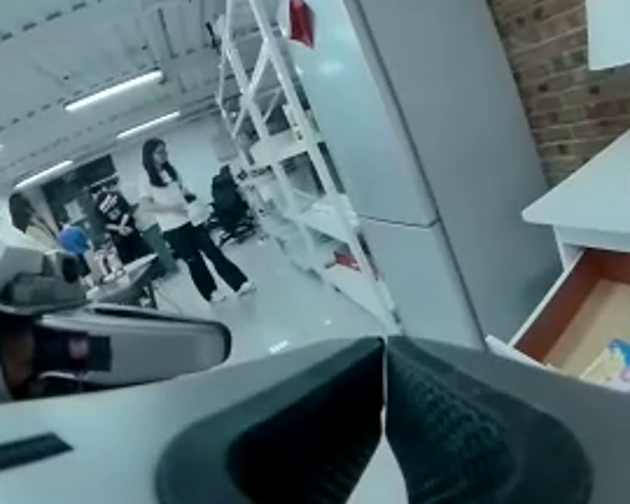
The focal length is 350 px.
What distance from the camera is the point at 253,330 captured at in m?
2.640

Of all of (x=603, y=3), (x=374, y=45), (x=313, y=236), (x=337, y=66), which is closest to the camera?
(x=603, y=3)

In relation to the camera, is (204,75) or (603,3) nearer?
(603,3)

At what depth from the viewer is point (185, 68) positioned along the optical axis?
408.5 centimetres

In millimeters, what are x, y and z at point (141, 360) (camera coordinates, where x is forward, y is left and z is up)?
(195, 96, -62)

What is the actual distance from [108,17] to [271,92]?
1.968 m

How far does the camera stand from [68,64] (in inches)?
127.47

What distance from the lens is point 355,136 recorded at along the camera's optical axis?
1.060 meters

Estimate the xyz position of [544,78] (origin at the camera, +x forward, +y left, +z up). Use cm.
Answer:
(90.9, -75.8, 56.0)

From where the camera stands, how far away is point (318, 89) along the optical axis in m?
1.125

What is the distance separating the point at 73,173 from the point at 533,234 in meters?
5.236

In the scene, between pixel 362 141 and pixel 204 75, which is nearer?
pixel 362 141

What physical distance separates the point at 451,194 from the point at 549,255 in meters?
0.539

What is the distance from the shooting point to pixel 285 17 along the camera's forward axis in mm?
1108

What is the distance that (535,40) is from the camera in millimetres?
858

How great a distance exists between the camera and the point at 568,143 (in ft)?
3.152

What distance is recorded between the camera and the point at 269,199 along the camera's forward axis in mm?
2982

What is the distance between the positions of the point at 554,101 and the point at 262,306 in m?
2.512

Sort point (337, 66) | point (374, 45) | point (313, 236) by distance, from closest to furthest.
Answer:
point (374, 45)
point (337, 66)
point (313, 236)

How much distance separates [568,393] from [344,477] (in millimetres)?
63

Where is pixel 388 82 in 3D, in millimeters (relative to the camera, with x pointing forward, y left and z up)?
(835, -184, 441)

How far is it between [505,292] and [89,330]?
116.1 cm

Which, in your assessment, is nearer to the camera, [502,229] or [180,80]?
[502,229]
